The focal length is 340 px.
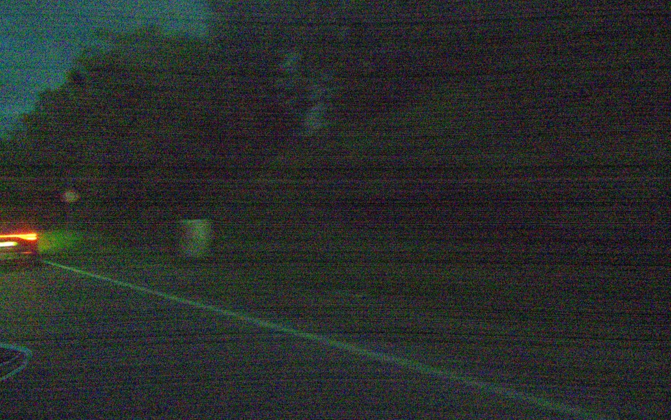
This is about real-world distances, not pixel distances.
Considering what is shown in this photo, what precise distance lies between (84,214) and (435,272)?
2940 centimetres

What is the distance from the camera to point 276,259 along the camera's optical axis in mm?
9479

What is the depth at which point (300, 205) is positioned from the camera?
11.0 meters

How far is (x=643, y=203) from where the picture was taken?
5340mm

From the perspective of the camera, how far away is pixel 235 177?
1936cm

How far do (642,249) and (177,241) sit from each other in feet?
47.5

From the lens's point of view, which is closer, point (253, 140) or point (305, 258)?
point (305, 258)

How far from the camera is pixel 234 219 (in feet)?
44.8

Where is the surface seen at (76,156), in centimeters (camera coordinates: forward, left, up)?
(3346, 2528, 558)

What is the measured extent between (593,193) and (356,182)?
5.88 metres

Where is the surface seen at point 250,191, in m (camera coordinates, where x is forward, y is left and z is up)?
(15.39, 3.85, 1.06)

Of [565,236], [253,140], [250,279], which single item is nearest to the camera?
[565,236]

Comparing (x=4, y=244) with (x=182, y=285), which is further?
(x=4, y=244)

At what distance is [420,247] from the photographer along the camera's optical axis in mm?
7788

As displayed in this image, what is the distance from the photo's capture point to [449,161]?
647 centimetres

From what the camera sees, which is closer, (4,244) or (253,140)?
(4,244)

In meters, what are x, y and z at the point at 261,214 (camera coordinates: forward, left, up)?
(15.05, 3.26, 0.07)

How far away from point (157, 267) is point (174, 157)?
5.04m

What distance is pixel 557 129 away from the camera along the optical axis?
6.02 metres

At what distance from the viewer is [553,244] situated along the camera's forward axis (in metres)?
6.81

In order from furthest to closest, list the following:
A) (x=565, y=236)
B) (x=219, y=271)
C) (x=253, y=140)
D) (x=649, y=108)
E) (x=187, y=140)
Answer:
(x=253, y=140) → (x=187, y=140) → (x=219, y=271) → (x=565, y=236) → (x=649, y=108)

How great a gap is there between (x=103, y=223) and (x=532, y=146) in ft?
75.5

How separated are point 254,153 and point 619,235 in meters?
16.7
